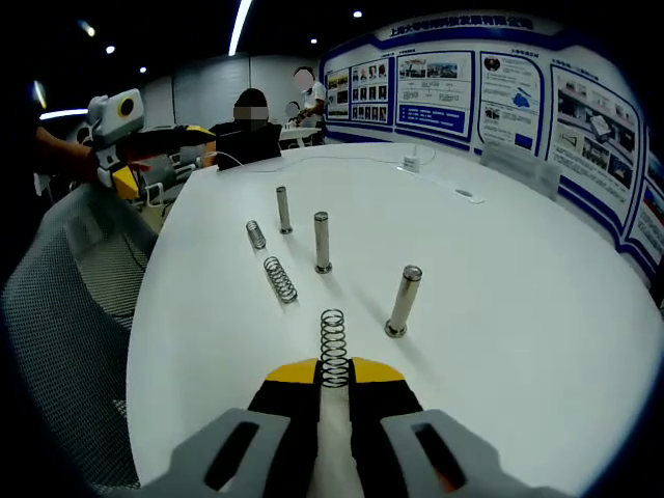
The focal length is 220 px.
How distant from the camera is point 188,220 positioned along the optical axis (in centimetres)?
31.8

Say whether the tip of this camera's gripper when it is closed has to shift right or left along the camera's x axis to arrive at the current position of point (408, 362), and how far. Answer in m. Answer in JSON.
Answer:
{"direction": "right", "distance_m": 0.046}

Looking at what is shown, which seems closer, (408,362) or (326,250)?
(408,362)

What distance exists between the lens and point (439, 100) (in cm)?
178.9

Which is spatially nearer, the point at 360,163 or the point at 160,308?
the point at 160,308

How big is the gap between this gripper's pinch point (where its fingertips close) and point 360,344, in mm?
25

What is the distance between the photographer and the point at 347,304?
7.00 inches

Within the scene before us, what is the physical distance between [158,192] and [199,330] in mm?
2337

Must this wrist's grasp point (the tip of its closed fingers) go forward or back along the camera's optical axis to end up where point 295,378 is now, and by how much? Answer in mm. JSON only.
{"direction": "back", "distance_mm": 45}

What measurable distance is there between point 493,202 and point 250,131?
716 millimetres

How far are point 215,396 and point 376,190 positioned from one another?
0.395 meters

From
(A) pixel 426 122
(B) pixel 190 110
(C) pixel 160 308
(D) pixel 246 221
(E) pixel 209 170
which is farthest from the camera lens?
(B) pixel 190 110

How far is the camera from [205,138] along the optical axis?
0.221 meters

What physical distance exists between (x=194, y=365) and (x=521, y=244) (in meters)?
0.434

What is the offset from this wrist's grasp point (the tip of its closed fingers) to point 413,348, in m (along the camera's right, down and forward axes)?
(0.052, 0.005, 0.017)

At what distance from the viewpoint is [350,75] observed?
2862 mm

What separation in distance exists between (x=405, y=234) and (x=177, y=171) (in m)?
2.648

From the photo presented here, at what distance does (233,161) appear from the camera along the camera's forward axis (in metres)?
0.622

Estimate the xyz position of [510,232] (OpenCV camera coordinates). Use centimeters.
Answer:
(29.7, -4.0, 28.1)

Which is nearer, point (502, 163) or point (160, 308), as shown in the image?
point (160, 308)

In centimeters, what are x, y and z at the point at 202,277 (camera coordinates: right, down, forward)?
(-14.2, 2.2, 20.2)

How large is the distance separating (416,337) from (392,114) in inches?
126.80

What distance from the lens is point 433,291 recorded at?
188 millimetres

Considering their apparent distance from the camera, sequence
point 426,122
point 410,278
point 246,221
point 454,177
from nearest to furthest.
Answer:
point 410,278
point 246,221
point 454,177
point 426,122

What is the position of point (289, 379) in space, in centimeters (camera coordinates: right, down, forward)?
(-1.9, 5.1, 7.9)

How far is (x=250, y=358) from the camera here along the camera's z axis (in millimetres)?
135

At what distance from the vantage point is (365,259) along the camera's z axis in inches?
8.88
